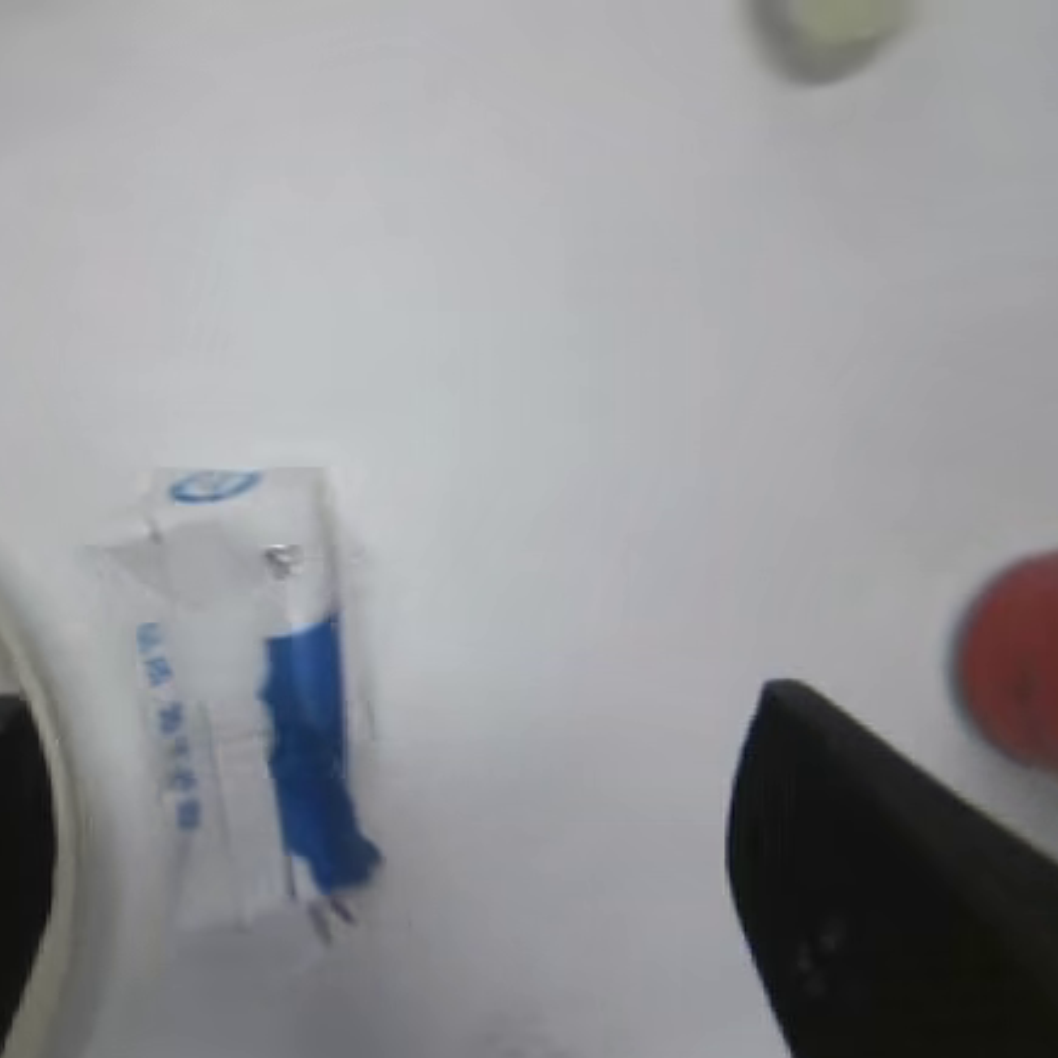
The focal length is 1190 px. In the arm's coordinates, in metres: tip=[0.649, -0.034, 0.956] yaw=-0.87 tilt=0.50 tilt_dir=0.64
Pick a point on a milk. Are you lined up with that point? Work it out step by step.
Milk: at (246, 704)
Spot straight below the gripper: (363, 691)
Gap right in the image ≈ -0.028 m
Gap up in the image ≈ -0.002 m
Image right, in the arm's axes = (cos(yaw), sin(yaw)) = (cos(-0.87), sin(-0.87)) = (0.645, -0.764)
Image up, in the arm's axes = (-sin(yaw), cos(yaw)) = (0.764, 0.645)
Move = gap right * image right + gap up * image up = -0.028 * (0.645, -0.764) + (-0.002) * (0.764, 0.645) = (-0.020, 0.020) m
Target = tip + move = (0.649, -0.034) + (-0.020, 0.020) = (0.629, -0.014) m
Length of the move = sqrt((-0.020)^2 + 0.020^2) = 0.028 m
Lined up (within 0.02 m)? 0.028 >= 0.02, so no
